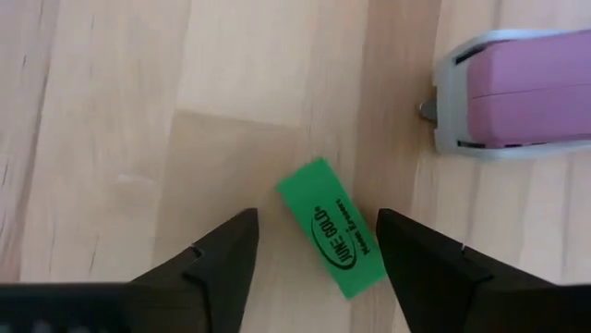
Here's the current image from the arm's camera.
In distance from the camera, the green eraser compared with the pink stapler is farther.
Moving the green eraser over to the pink stapler requires a horizontal shift in the frame to the right.
the on-screen vertical direction for getting the green eraser to the pink stapler is up
